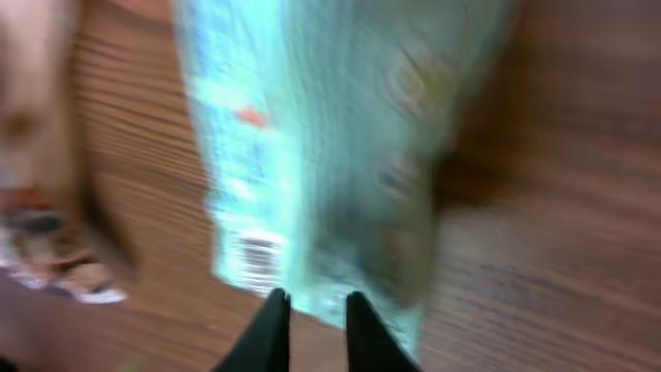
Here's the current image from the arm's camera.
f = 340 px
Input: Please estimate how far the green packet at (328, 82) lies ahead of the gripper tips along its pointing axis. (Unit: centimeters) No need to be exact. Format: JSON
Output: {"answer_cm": 3}
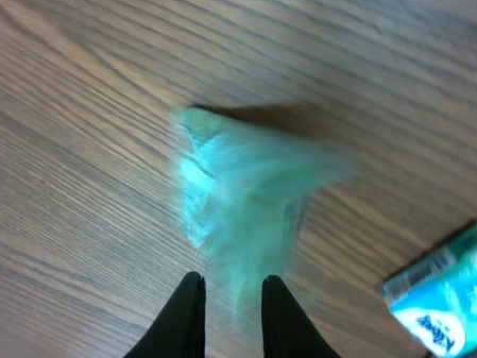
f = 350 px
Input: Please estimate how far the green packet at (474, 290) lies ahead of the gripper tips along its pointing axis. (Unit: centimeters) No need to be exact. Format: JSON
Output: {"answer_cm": 7}
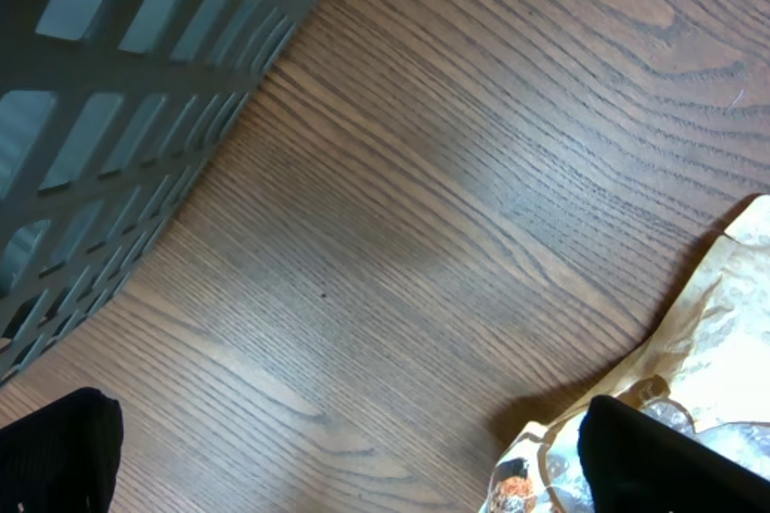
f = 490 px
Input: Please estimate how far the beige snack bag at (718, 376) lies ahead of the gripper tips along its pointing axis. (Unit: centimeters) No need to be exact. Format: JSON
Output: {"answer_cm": 11}
